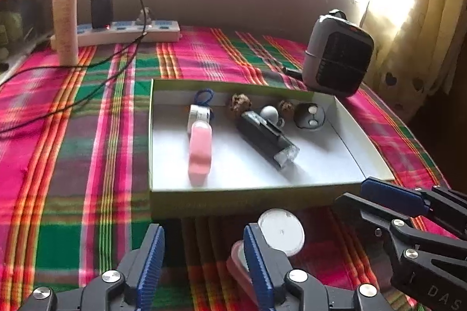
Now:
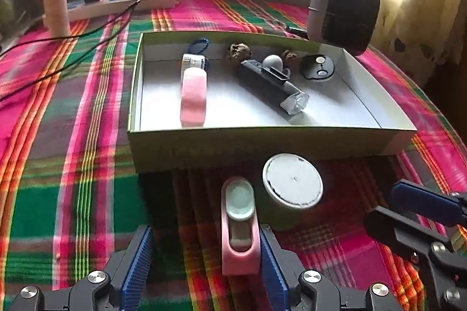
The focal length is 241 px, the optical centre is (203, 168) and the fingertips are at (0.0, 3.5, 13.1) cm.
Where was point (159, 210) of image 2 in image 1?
[170, 250]
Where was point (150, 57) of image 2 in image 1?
[158, 101]
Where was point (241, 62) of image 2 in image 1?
[241, 114]
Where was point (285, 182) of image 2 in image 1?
[274, 234]
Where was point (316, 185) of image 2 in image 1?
[299, 236]
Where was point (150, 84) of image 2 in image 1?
[159, 130]
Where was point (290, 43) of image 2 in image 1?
[286, 93]
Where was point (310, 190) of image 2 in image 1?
[294, 240]
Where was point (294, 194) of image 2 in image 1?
[281, 244]
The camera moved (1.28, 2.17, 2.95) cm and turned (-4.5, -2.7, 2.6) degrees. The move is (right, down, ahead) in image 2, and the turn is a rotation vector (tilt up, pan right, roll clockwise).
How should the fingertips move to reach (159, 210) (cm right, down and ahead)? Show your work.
Same point in image 1: (170, 250)
Lens distortion: small
Corrected for the turn = (170, 250) rotated by (4.5, 2.7, -2.6) degrees = (185, 230)
Shift in x = 185 - 159 = 26 px
Pixels from centre = 185 - 203 = -18 px
Depth = (focal length × move right - pixels from centre × move ahead) / shift = (241 × 1.28 - (-18) × 2.95) / 26 = (308.48 - (-53.1)) / 26 = 361.58 / 26 = 13.9 cm
Right of the camera = (x - centre x) × depth / focal length = (159 - 203) × 13.9 / 241 = -2.5 cm
Down from the camera = (y - centre y) × depth / focal length = (210 - 168) × 13.9 / 241 = 2.4 cm
Offset = (right, down, depth) - fingertips = (-2.5, 2.4, 13.9) - (0.0, 3.5, 13.1) = (-2.5, -1.1, 0.8) cm
Between the fingers? maybe
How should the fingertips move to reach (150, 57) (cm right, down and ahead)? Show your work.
Same point in image 1: (158, 101)
Lens distortion: too large to triangulate
Depth by eye ≈ 22.4 cm
Right of the camera ≈ -5.4 cm
Down from the camera ≈ -11.5 cm
Offset = (right, down, depth) - fingertips = (-5.4, -11.5, 22.4) - (0.0, 3.5, 13.1) = (-5.4, -15.0, 9.3) cm
Between the fingers? no
